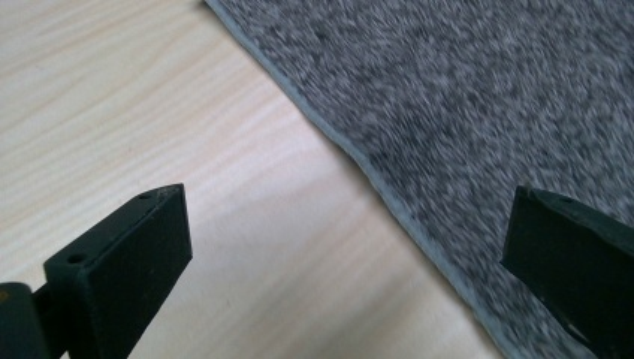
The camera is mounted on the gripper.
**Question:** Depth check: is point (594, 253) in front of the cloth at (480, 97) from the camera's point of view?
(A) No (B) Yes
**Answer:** (B)

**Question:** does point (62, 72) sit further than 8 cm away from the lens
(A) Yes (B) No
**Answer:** (A)

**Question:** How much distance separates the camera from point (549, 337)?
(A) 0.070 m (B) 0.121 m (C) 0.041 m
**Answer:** (B)

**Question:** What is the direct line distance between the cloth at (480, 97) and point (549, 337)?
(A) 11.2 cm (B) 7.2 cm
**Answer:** (A)

